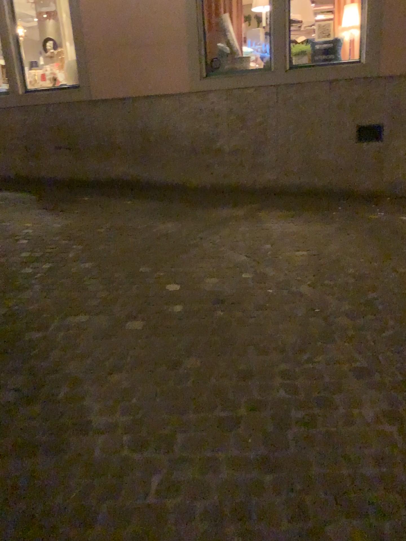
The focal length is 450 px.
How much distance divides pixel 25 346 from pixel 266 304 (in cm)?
144

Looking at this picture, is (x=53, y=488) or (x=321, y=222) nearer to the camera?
(x=53, y=488)

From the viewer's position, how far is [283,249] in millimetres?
3795

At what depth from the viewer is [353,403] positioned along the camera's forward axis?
6.34 feet

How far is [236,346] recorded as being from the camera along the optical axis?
2377mm

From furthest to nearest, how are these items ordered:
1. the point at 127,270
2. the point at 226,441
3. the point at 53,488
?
the point at 127,270
the point at 226,441
the point at 53,488

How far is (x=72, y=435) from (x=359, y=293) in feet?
6.54

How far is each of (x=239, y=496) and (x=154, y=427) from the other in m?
0.46

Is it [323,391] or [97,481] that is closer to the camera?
[97,481]

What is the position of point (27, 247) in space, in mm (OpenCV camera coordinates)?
(-1491, -148, 3834)

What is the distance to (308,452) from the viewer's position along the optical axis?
5.54 feet

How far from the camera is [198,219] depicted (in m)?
4.66

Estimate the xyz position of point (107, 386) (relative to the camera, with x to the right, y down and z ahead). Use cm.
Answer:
(-44, 57, 208)

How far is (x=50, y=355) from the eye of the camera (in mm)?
2336

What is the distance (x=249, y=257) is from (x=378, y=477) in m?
2.22

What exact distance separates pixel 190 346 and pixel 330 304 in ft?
3.25

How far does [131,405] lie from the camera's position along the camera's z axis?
1.95 m

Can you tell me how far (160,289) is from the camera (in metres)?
3.07

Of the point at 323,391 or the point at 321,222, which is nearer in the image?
the point at 323,391

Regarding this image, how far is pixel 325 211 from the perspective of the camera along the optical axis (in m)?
4.82

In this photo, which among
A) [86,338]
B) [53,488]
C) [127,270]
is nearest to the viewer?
[53,488]

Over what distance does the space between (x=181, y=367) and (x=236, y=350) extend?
1.04 ft

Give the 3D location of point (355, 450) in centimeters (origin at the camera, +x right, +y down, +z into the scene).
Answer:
(58, 70, 169)
